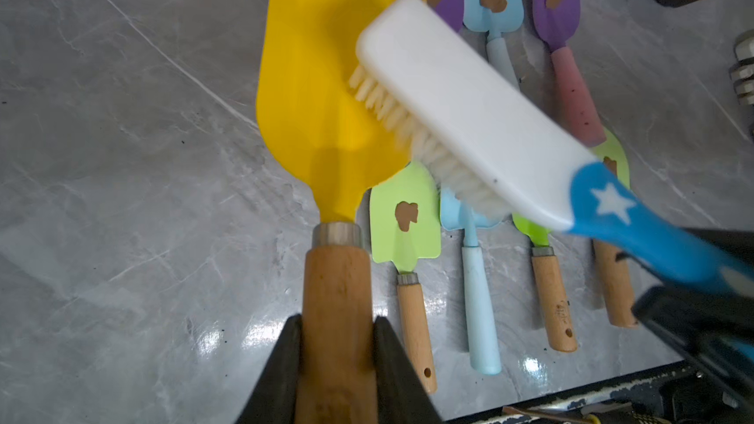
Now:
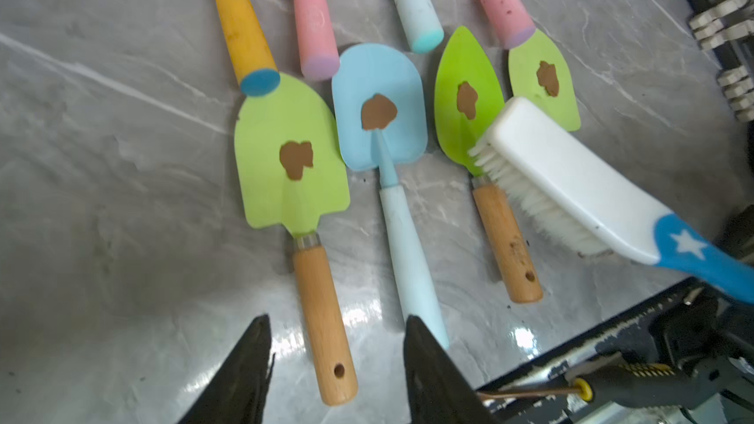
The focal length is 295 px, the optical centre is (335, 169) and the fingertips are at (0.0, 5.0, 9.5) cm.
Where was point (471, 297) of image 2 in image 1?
[517, 336]
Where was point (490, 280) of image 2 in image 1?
[534, 326]
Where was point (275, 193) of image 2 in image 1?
[390, 239]
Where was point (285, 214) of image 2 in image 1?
[395, 255]
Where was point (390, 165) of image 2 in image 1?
[473, 229]
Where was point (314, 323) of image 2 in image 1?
[411, 336]
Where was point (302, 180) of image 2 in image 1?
[408, 231]
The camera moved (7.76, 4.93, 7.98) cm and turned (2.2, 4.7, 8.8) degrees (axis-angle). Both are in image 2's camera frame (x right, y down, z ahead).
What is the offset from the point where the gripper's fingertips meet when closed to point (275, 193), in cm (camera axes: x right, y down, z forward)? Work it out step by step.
Same point in image 1: (390, 239)
Lens distortion: small
Without the rotation = (390, 239) rotated by (-2.2, -4.7, -8.8) degrees = (377, 243)
Disparity in x = 377 - 275 = 102 px
Pixels from centre = 377 - 335 = 42 px
Depth = (focal length * move right - pixels from centre * move ahead) / disparity = (295 * 7.76 - 42 * 7.98) / 102 = (2289.2 - 335.16) / 102 = 1954.04 / 102 = 19.2 cm
Right of the camera = (x - centre x) * depth / focal length = (275 - 335) * 19.2 / 295 = -3.9 cm
Down from the camera = (y - centre y) * depth / focal length = (193 - 169) * 19.2 / 295 = 1.6 cm
From the fingertips = (right, down, depth) - fingertips = (-3.9, 1.6, 19.2) - (0.0, 5.0, 9.5) = (-3.9, -3.4, 9.7) cm
Between the fingers? no
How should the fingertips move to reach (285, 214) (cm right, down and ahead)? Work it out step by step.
Same point in image 1: (395, 255)
Lens distortion: small
Without the rotation = (395, 255) rotated by (-2.2, -4.7, -8.8) degrees = (384, 258)
Disparity in x = 384 - 285 = 99 px
Pixels from centre = 384 - 335 = 49 px
Depth = (focal length * move right - pixels from centre * move ahead) / disparity = (295 * 7.76 - 49 * 7.98) / 99 = (2289.2 - 391.02) / 99 = 1898.18 / 99 = 19.2 cm
Right of the camera = (x - centre x) * depth / focal length = (285 - 335) * 19.2 / 295 = -3.3 cm
Down from the camera = (y - centre y) * depth / focal length = (214 - 169) * 19.2 / 295 = 2.9 cm
From the fingertips = (right, down, depth) - fingertips = (-3.3, 2.9, 19.2) - (0.0, 5.0, 9.5) = (-3.3, -2.1, 9.7) cm
Between the fingers? no
